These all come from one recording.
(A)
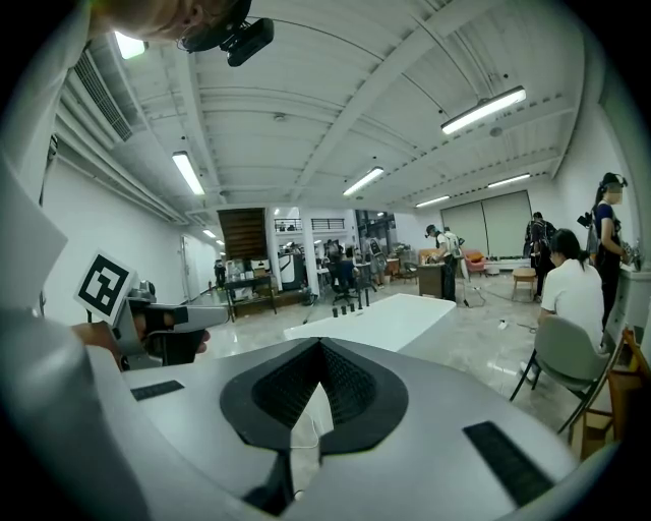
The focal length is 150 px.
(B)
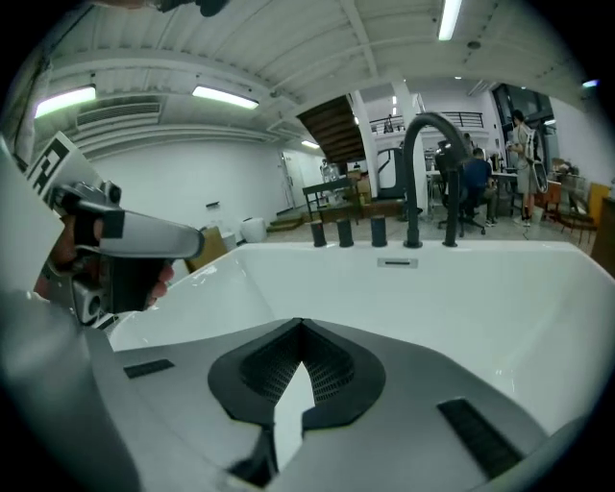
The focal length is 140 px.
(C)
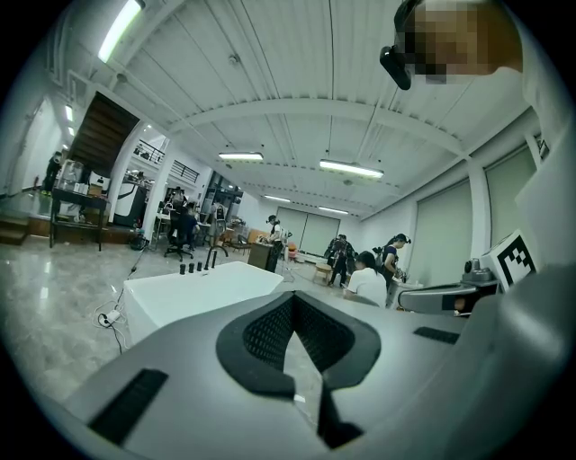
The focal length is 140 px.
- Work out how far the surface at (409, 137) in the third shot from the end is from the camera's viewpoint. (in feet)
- Somewhere near 6.2 feet.
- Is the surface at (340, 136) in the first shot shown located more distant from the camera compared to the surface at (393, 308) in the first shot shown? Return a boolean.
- true
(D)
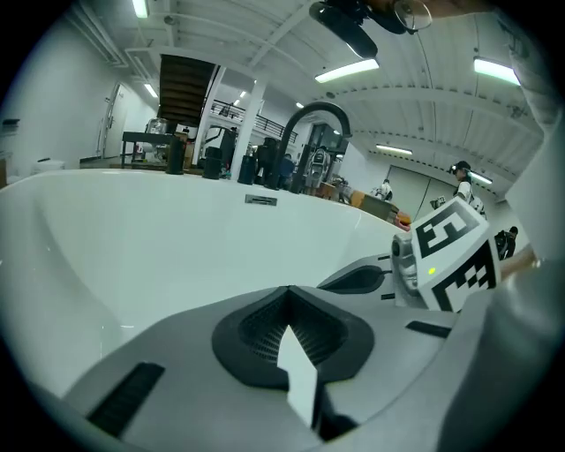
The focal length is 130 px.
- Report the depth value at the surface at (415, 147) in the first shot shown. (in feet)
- About 6.9 feet from the camera.
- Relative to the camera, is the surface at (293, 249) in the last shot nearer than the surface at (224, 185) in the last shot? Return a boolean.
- false
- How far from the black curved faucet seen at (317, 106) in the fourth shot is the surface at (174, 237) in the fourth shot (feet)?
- Just about 1.7 feet.
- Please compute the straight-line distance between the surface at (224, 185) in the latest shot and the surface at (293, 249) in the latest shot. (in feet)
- Around 1.2 feet, point to point.
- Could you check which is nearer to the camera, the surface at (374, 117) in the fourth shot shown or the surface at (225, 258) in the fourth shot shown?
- The surface at (225, 258) in the fourth shot shown is nearer the lens.
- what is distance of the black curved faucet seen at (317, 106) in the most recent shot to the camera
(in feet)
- 0.9 feet, roughly.
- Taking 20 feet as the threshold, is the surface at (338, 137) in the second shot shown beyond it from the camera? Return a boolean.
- false
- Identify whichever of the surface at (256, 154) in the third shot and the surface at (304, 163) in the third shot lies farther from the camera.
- Probably the surface at (304, 163) in the third shot.
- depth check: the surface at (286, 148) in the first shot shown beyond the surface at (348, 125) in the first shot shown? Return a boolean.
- true
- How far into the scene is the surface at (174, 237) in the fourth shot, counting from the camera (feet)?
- I'd say 1.0 feet.
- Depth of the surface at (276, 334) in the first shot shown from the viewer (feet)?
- That's 7.4 feet.
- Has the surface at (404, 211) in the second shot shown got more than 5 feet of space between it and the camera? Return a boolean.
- true
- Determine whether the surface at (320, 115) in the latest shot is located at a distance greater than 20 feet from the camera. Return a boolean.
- false
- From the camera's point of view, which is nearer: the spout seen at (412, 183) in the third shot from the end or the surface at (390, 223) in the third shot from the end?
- Should be the spout seen at (412, 183) in the third shot from the end.
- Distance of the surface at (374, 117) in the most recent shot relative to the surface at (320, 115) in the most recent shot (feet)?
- Best guess: 5.0 feet.
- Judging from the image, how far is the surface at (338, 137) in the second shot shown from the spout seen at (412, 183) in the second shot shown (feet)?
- I'd say 13.8 feet.
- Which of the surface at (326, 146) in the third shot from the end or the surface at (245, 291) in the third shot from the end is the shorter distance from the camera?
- Looks like the surface at (245, 291) in the third shot from the end.
